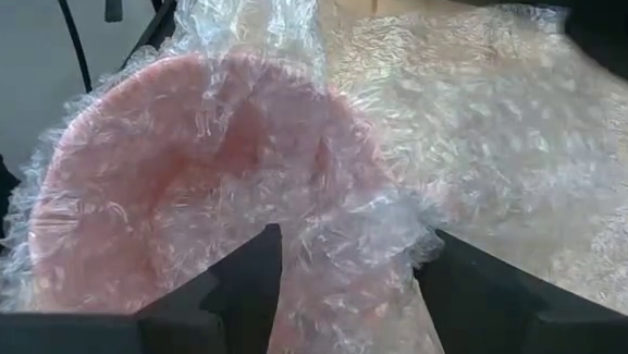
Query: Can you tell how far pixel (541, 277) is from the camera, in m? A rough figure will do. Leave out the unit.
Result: 0.19
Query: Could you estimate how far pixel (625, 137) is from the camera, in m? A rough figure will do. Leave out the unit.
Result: 0.24
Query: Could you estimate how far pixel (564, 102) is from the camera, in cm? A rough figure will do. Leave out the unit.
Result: 25
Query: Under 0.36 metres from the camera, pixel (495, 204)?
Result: yes
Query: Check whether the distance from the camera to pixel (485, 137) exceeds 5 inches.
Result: yes
